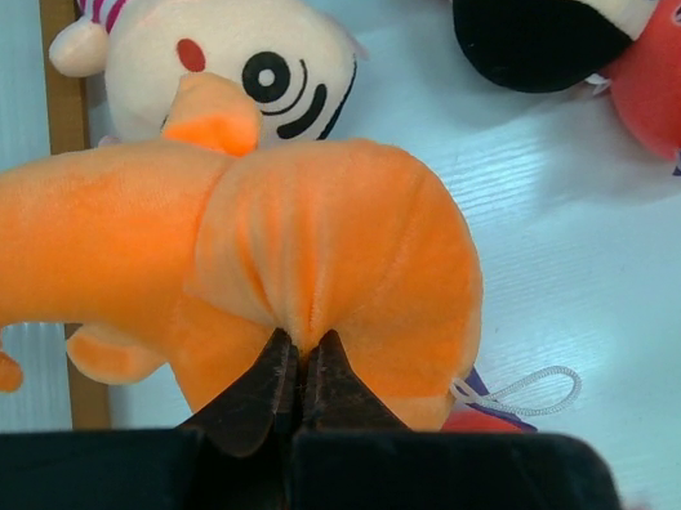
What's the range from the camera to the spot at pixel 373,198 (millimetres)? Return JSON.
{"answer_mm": 136}
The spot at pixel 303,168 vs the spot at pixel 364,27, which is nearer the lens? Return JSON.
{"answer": "spot at pixel 303,168"}
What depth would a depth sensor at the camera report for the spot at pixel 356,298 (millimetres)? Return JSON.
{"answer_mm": 135}
